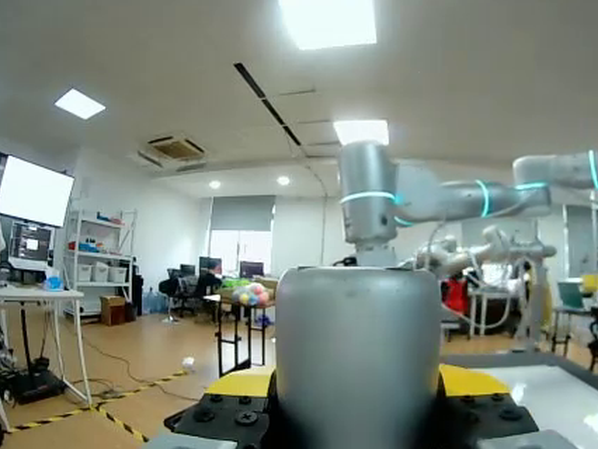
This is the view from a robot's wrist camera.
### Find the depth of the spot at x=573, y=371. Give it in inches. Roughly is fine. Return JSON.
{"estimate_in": 15}

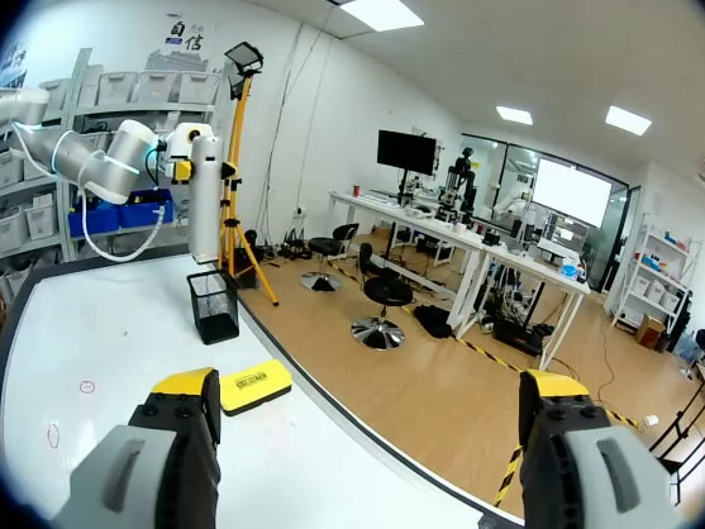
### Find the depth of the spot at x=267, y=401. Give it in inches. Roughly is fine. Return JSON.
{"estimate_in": 13}

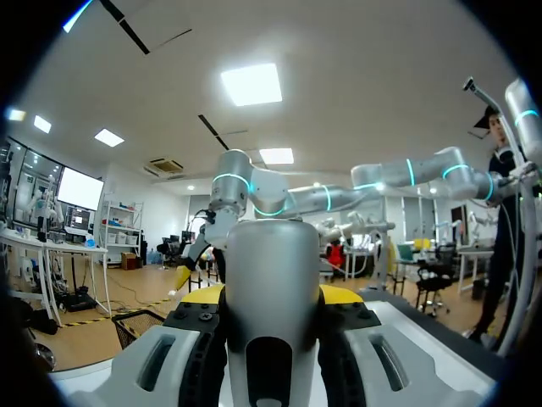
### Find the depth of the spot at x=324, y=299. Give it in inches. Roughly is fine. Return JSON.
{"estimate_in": 3}

